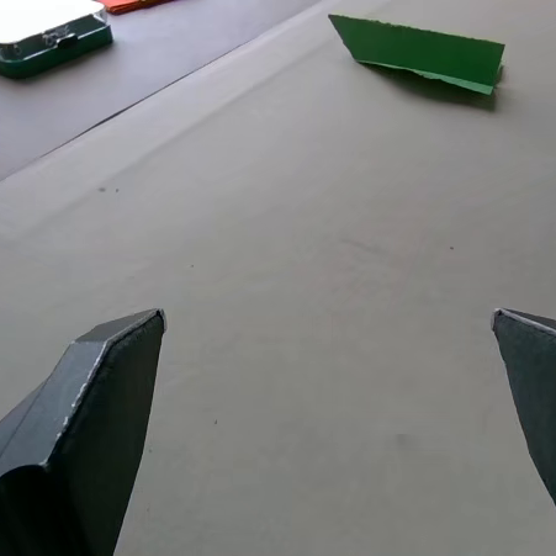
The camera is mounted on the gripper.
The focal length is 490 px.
How long is the green paper at column 466, row 62 in actual size? A rough figure will do.
=> About 5 inches
What distance is the green paper at column 466, row 62 from the camera at? A rough figure will do.
=> About 13 inches
